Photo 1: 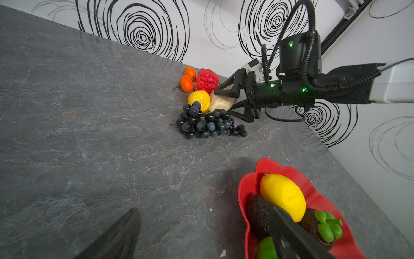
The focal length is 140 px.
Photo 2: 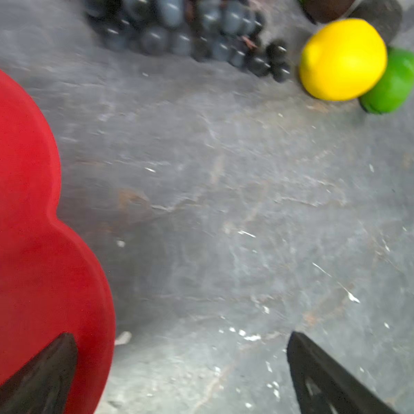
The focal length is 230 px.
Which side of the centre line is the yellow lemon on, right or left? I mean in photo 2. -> Right
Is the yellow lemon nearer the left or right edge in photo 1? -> Right
